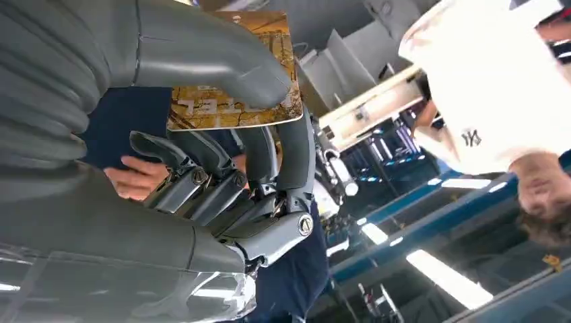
(1) Does point (499, 202) sit beyond the 25 feet mark from the camera?
Solution: Nope
(2) How distant is point (328, 184) from point (394, 60) (feet)?
Solution: 5.8
(3) Find the real distance, not the image one, between point (391, 146) and point (353, 23). (in feet)
Solution: 10.4
(4) Would you say point (495, 134) or point (376, 162) is farther from the camera?
Solution: point (376, 162)
(5) Does point (353, 23) sit beyond the 5.5 feet mark from the camera?
Solution: Yep
(6) What distance separates point (394, 60) from the camera (feet)?
Solution: 9.9
(7) I'm trying to tell which is farther from the camera, point (391, 146) or point (328, 184).
Solution: point (391, 146)
